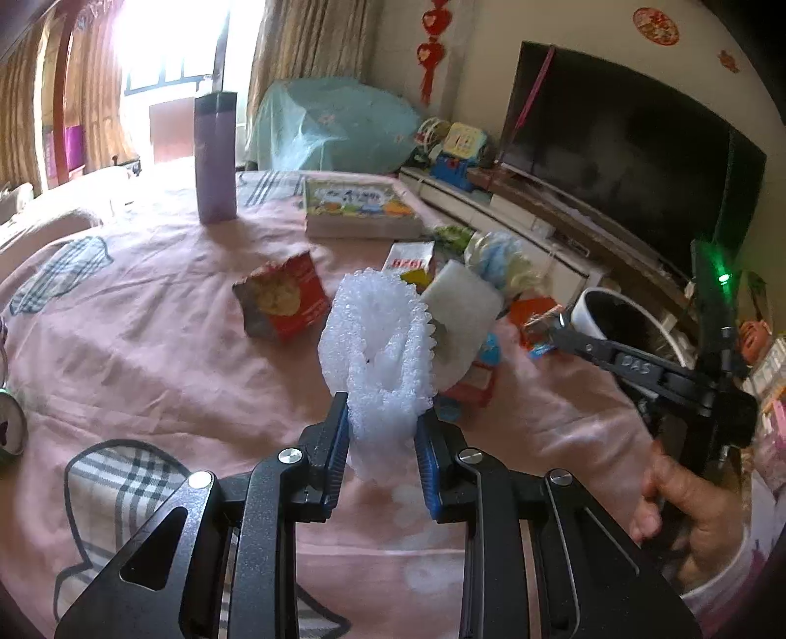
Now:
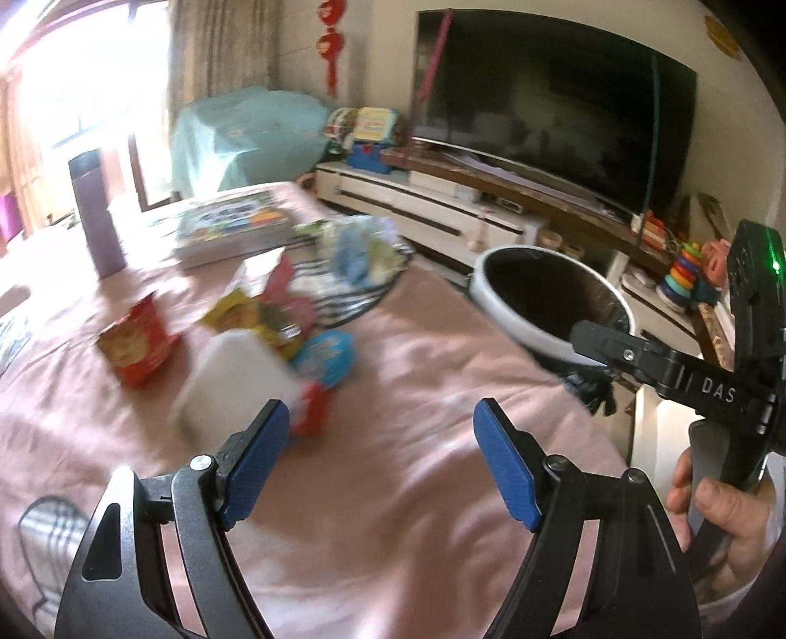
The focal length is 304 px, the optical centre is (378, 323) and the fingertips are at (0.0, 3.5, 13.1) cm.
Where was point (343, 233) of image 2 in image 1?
[491, 245]
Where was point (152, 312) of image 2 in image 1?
[310, 267]
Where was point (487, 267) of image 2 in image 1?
[588, 304]
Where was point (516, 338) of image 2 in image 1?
[608, 366]
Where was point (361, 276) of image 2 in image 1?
[498, 287]
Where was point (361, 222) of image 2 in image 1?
[504, 240]
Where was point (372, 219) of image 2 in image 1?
[510, 240]
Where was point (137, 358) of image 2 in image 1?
[289, 310]
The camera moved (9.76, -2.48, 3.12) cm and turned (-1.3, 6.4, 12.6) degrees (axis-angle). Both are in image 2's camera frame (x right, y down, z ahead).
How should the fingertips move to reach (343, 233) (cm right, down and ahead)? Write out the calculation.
In image 1: (491, 245)
Lens distortion: too large to triangulate
Depth ≈ 26.8 cm
Right of the camera ≈ -3.2 cm
Down from the camera ≈ -8.2 cm
From the fingertips = (right, down, depth) − fingertips = (-3.2, -8.2, 26.8) − (0.0, 3.5, 13.1) = (-3.2, -11.7, 13.7) cm
Between the fingers? no
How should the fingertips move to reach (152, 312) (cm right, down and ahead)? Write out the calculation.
In image 1: (310, 267)
Lens distortion: too large to triangulate
Depth ≈ 20.6 cm
Right of the camera ≈ -19.2 cm
Down from the camera ≈ -0.9 cm
From the fingertips = (right, down, depth) − fingertips = (-19.2, -0.9, 20.6) − (0.0, 3.5, 13.1) = (-19.2, -4.4, 7.5) cm
Between the fingers? no
